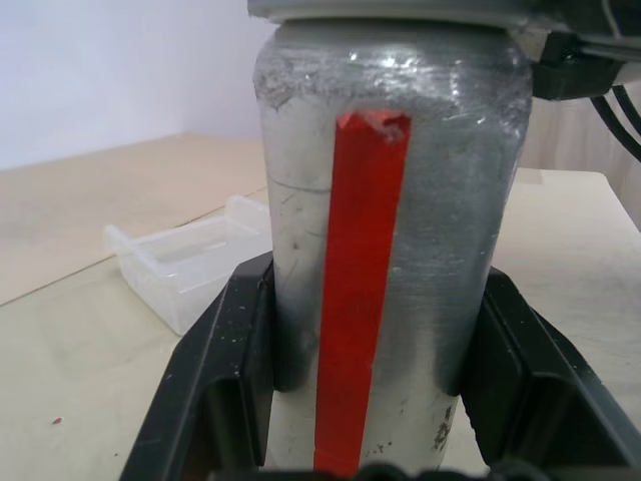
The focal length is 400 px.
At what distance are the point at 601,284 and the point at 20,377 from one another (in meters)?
0.363

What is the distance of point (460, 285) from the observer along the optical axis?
6.4 cm

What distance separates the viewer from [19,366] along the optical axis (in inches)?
7.77

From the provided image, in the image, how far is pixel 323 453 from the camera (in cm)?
7.8

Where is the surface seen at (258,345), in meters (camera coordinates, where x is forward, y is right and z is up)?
(0.067, -0.011, -0.017)

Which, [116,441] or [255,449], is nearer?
[255,449]

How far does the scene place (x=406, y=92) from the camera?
55 mm

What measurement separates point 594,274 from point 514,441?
0.941ft

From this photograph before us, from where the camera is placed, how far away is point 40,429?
0.535 ft

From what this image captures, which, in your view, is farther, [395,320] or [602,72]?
[602,72]

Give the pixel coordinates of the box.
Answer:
(185,257)

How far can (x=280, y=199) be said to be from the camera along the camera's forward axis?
0.065m

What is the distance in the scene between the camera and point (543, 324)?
68 millimetres

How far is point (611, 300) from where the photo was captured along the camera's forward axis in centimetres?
26.4

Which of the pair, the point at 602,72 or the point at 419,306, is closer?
the point at 419,306

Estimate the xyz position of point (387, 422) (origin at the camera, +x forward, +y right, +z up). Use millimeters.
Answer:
(75, 12, -34)

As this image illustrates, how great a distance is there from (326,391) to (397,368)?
0.045ft

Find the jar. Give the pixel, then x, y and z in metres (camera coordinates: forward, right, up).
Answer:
(386,261), at (0.060, 0.010, -0.003)

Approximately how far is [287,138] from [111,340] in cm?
20.2
